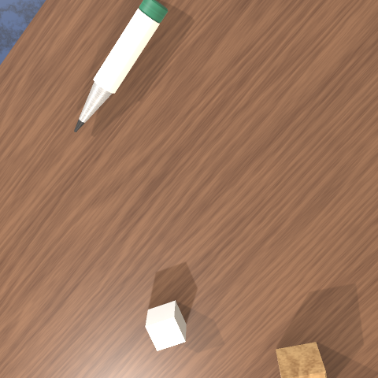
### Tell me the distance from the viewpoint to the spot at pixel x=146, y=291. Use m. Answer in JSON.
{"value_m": 0.427}

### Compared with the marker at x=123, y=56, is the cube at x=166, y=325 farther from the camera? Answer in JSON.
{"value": true}

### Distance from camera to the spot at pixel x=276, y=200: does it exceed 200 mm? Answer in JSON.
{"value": true}

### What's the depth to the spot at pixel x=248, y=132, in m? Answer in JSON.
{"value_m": 0.383}

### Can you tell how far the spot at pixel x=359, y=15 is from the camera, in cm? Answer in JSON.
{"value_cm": 35.6}

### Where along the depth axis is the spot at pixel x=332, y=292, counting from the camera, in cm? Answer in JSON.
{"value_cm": 42.5}

